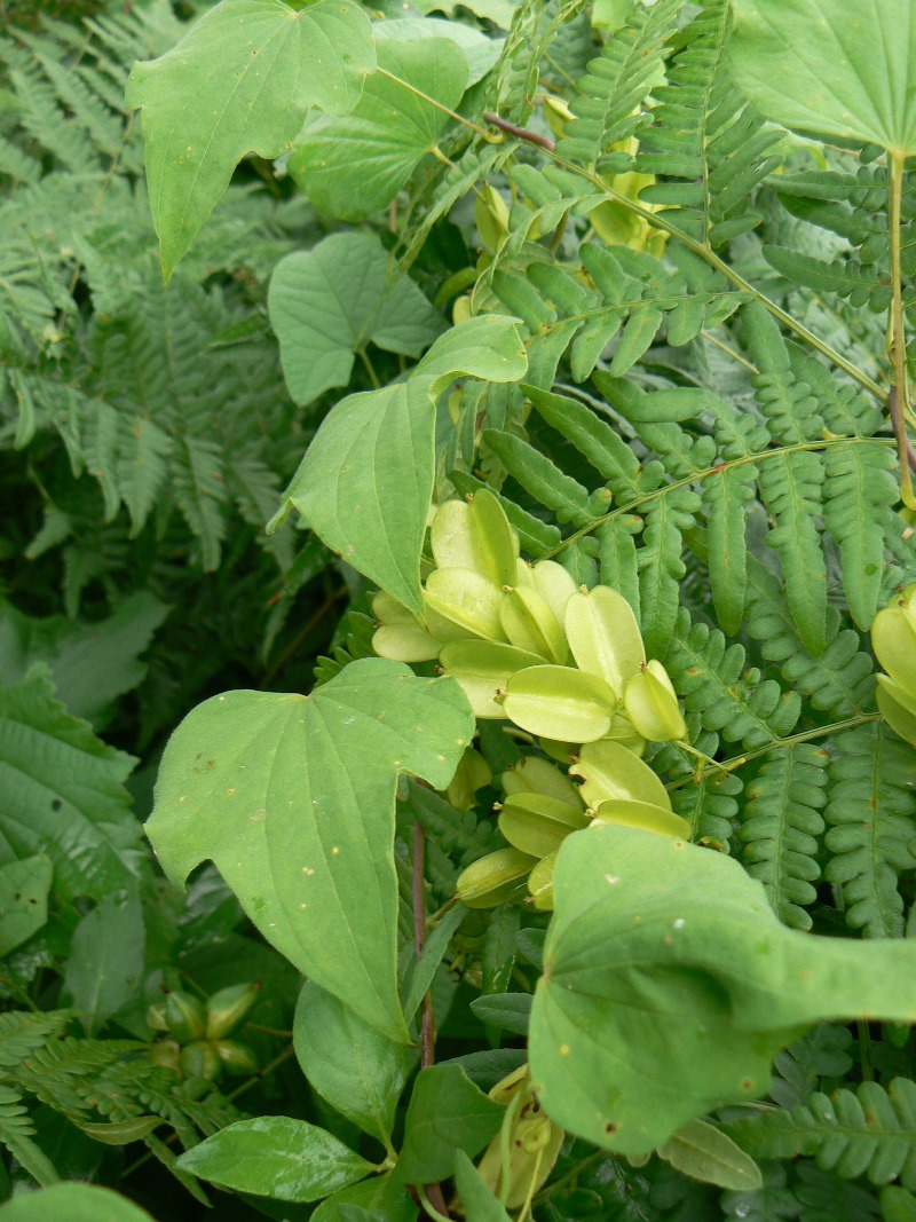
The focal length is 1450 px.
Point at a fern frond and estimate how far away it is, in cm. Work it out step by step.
Pixel: (787, 828)
Edge pixels: (784, 922), (794, 746)
Size in the image = sqrt((794 - 784)**2 + (922 - 746)**2) = 176 px
Actual size ~ 3.4 cm
Depth = focal length * actual size / size in the image = 1450 * 3.4 / 176 = 28.0 cm
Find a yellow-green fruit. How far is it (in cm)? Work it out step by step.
Pixel: (520, 1143)
Edge pixels: (516, 1207), (524, 1065)
Size in the image = sqrt((524 - 516)**2 + (1207 - 1065)**2) = 142 px
Actual size ~ 2.6 cm
Depth = focal length * actual size / size in the image = 1450 * 2.6 / 142 = 26.5 cm
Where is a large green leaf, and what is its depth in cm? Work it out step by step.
Pixel: (312, 816)
Edge pixels: (312, 977), (315, 691)
Size in the image = sqrt((315 - 312)**2 + (977 - 691)**2) = 286 px
Actual size ~ 5.4 cm
Depth = focal length * actual size / size in the image = 1450 * 5.4 / 286 = 27.4 cm
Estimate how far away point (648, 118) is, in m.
0.33
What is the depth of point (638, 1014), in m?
0.23
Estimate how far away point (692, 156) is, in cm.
32.4
